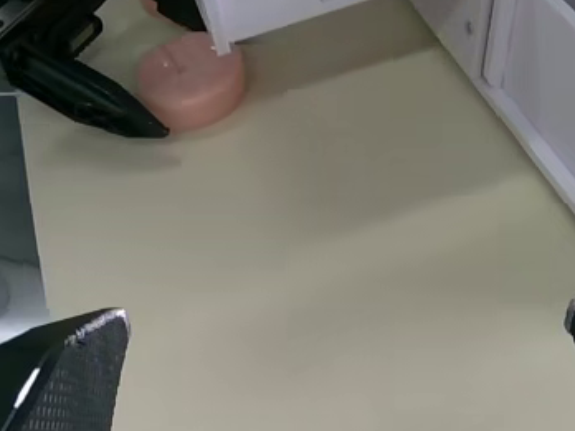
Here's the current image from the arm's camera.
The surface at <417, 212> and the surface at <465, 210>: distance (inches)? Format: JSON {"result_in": 0.8}
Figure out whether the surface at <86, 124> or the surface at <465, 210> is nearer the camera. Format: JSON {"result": "surface at <465, 210>"}
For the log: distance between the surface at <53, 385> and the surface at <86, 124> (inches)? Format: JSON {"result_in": 10.2}
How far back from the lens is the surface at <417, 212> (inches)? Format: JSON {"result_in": 10.7}
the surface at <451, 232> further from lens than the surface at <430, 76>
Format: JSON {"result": false}
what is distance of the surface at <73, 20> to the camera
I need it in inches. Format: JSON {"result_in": 12.3}
